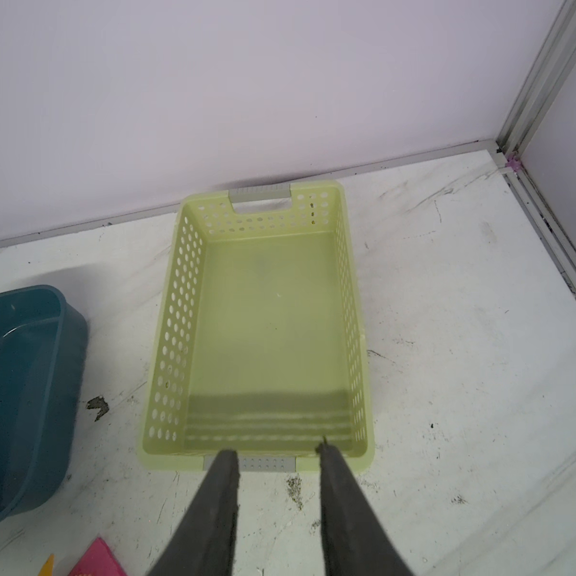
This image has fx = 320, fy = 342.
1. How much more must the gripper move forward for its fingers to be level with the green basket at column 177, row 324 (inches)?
10.0 inches
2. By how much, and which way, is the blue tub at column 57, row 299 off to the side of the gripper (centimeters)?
27.3 centimeters to the left
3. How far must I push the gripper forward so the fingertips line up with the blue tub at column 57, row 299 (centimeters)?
30.2 centimeters
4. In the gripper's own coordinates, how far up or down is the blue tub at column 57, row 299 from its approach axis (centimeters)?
12.2 centimeters down
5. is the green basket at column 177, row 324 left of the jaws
yep
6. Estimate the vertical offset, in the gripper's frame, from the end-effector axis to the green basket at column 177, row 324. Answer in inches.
5.0 inches down
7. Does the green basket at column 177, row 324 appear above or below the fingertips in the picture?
above
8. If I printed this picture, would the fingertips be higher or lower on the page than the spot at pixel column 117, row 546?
higher
